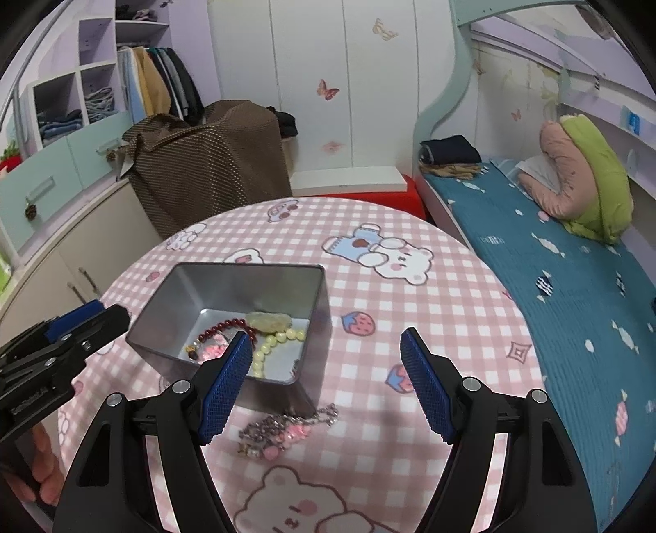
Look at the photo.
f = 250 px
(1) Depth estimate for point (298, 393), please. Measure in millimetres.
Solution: about 131 millimetres
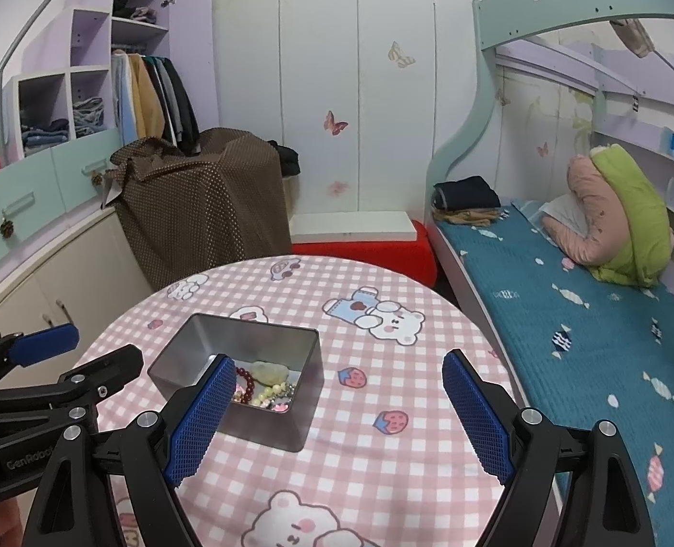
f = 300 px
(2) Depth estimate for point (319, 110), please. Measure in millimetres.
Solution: about 1378 millimetres
